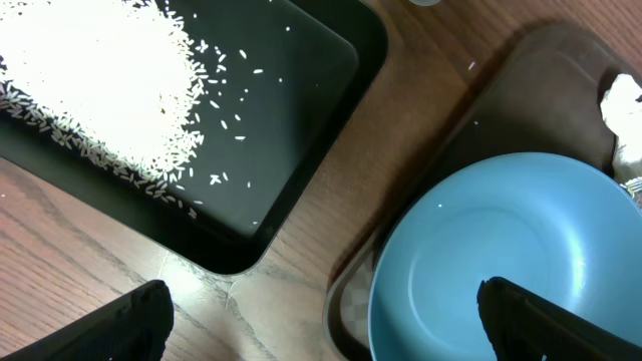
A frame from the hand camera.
Q: Where does the black tray at pixel (324, 54) lie vertically with respect to the gripper's line of approach, according to the wrist camera?
A: It's 2.0 in up.
Q: Report the distance the black tray at pixel (324, 54) lies ahead of the fingertips along the gripper's heading.
A: Something like 6.8 in.
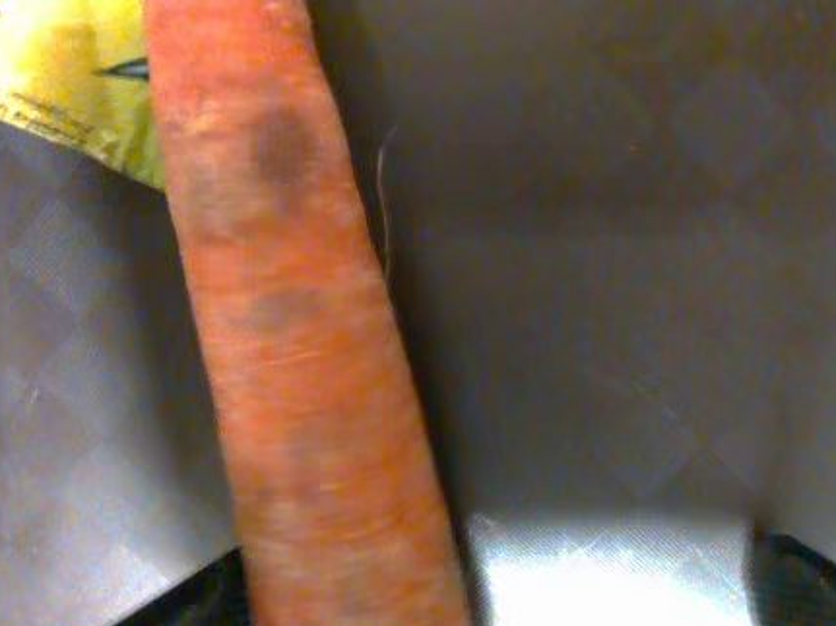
Q: Where does the orange carrot stick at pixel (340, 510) lie vertically with respect to the gripper's line of approach, according to the wrist camera?
A: It's 0.9 in up.
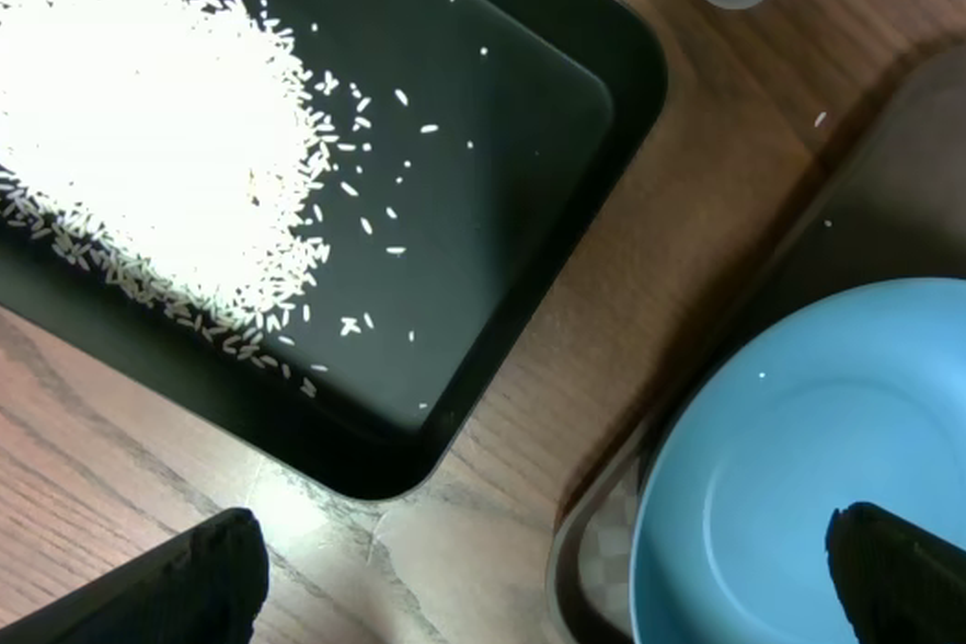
Q: Where does the rice-strewn black tray at pixel (552, 98) lie vertically with respect to the gripper's line of approach, according to the wrist camera?
A: It's 2.0 in up.
